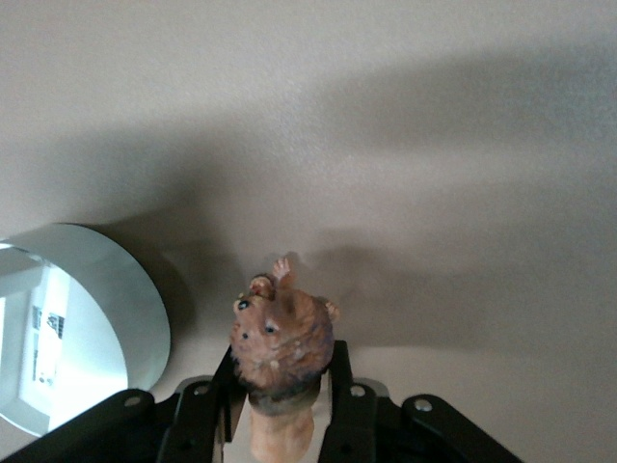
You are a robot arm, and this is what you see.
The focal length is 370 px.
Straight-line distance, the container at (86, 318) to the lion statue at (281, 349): 11.4 cm.
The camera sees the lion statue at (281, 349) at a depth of 11.5 cm.
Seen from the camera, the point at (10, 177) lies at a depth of 20.7 cm.
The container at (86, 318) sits 17.5 cm from the camera.
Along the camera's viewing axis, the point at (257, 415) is 13.7 cm out.
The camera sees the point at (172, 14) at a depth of 16.3 cm.
